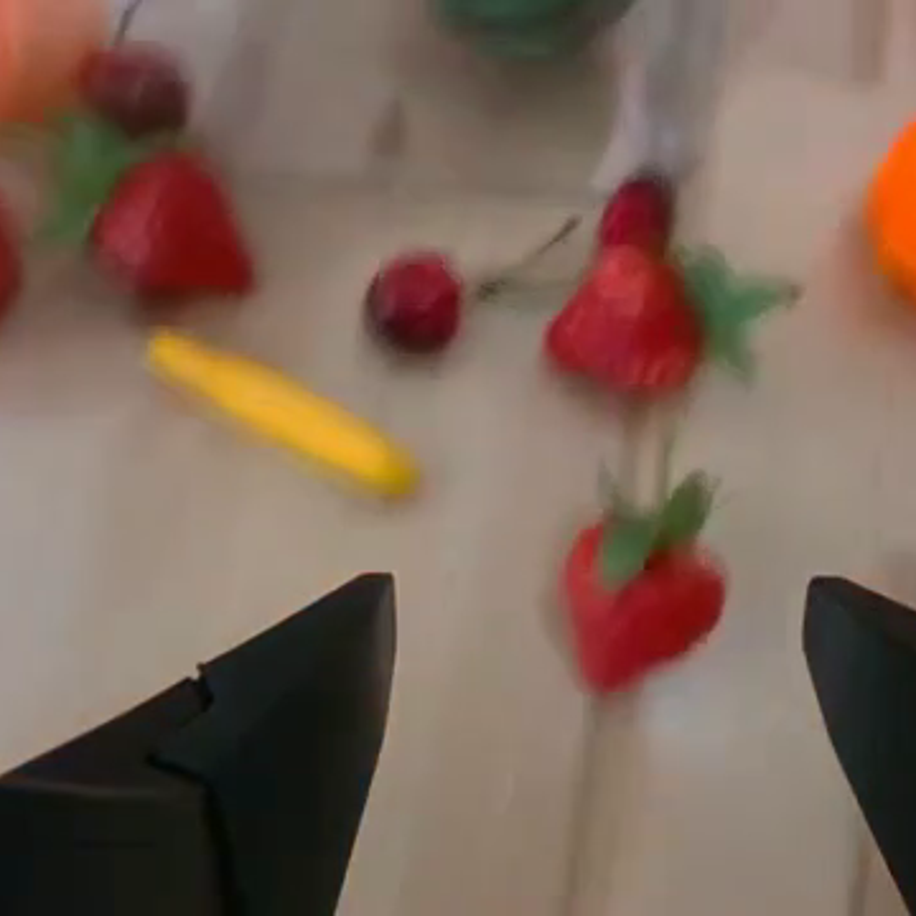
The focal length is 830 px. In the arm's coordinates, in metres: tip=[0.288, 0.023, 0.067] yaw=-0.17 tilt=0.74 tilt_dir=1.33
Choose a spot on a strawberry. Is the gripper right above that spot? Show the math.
Strawberry: pixel (639, 591)
Spot straight below the gripper: (559, 679)
Gap right in the picture ~ 0.014 m
Gap up in the picture ~ 0.014 m
Picture right, in the arm's axes = (cos(yaw), sin(yaw)) = (cos(-0.17), sin(-0.17)) = (0.986, -0.169)
Picture up, in the arm's axes = (-sin(yaw), cos(yaw)) = (0.169, 0.986)
Move = gap right * picture right + gap up * picture up = 0.014 * (0.986, -0.169) + 0.014 * (0.169, 0.986) = (0.016, 0.011) m
New position = tip + move = (0.288, 0.023) + (0.016, 0.011) = (0.304, 0.034) m
Distance to move = sqrt(0.016**2 + 0.011**2) = 0.019 m
Lined up (within 0.02 m)? 0.019 < 0.02, so yes
